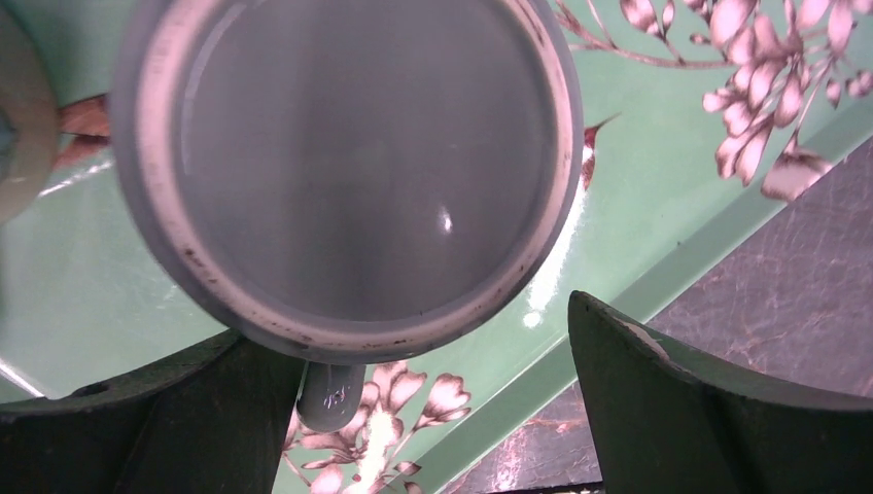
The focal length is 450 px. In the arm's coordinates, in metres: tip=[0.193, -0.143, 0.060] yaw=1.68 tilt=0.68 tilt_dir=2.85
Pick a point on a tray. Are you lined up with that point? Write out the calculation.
Tray: pixel (98, 316)
Spot straight below the gripper: (404, 262)
Gap right in the image ≈ -0.118 m
Gap up in the image ≈ -0.010 m
Image right, in the arm's axes = (cos(yaw), sin(yaw)) = (cos(1.68), sin(1.68)) = (-0.109, 0.994)
Image up, in the arm's axes = (-sin(yaw), cos(yaw)) = (-0.994, -0.109)
Move = gap right · image right + gap up · image up = -0.118 · (-0.109, 0.994) + (-0.010) · (-0.994, -0.109) = (0.023, -0.116) m
Target = tip + move = (0.193, -0.143) + (0.023, -0.116) = (0.216, -0.259) m
Distance to move = √(0.023² + (-0.116)²) = 0.118 m
Lined up (within 0.02 m)? 0.118 ≥ 0.02, so no
